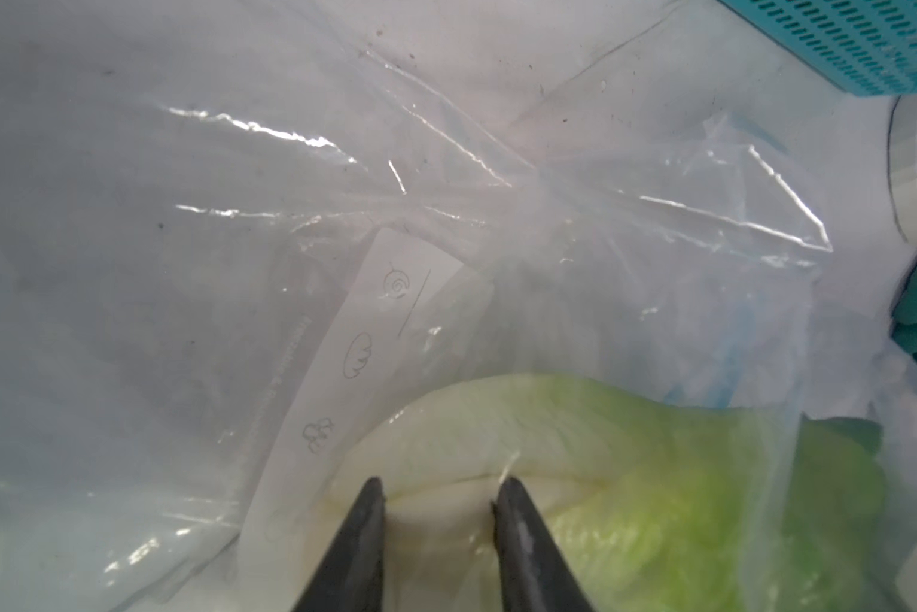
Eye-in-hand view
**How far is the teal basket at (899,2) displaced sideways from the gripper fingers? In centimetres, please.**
23.8 to the right

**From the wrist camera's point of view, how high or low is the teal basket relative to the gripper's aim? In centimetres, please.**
11.2 up

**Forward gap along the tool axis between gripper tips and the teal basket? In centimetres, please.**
18.8

